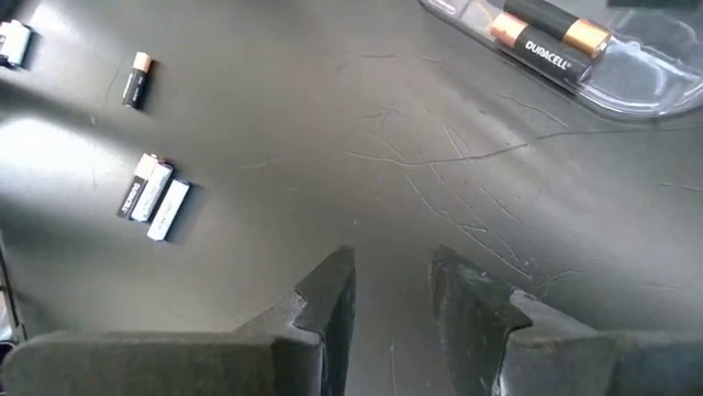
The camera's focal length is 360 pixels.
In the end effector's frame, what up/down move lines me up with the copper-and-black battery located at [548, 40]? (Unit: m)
0.07 m up.

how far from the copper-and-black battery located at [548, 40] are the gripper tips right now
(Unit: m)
Approximately 0.11 m.

